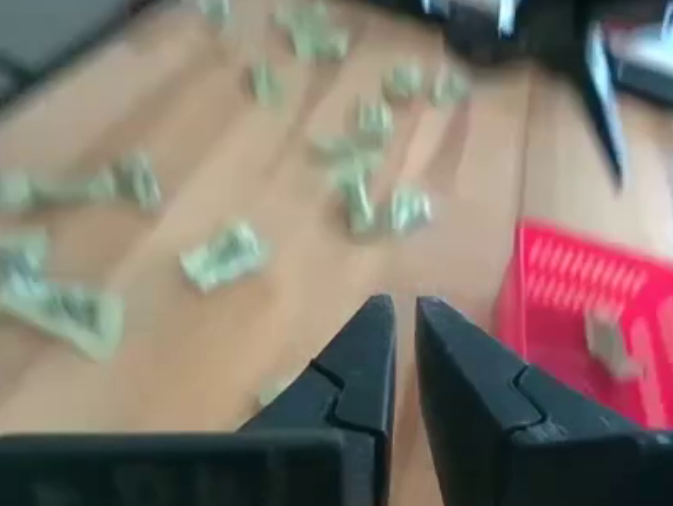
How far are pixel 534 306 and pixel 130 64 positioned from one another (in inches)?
14.61

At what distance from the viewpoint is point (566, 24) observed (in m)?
0.247

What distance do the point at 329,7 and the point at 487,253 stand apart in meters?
0.365

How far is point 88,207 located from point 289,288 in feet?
0.446

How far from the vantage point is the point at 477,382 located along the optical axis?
0.072 m

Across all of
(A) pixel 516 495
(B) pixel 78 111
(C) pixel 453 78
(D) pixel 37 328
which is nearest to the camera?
(A) pixel 516 495

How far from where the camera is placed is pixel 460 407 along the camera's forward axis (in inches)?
3.08

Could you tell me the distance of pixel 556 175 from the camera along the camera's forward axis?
0.466 metres

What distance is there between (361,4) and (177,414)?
0.514 metres

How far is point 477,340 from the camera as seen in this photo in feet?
0.277

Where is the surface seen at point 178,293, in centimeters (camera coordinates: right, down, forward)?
(-8.9, 2.3, 31.7)

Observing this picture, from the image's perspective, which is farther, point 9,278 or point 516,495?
point 9,278

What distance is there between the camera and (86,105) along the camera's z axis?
411 mm

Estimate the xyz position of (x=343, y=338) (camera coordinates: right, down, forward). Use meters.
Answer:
(0.001, 0.013, 0.085)

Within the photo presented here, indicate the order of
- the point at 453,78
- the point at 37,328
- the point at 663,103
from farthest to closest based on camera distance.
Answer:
the point at 663,103
the point at 453,78
the point at 37,328

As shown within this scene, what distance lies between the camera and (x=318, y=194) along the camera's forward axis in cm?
39.4

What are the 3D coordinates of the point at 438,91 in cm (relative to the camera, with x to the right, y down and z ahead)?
(10.0, -15.7, 52.2)

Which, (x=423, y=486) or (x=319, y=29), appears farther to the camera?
(x=319, y=29)

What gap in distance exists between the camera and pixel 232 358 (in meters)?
0.296

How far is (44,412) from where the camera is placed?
0.261 metres

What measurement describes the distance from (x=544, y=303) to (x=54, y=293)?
0.290 meters

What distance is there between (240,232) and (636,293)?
25.5cm

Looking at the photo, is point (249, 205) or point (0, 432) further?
point (249, 205)
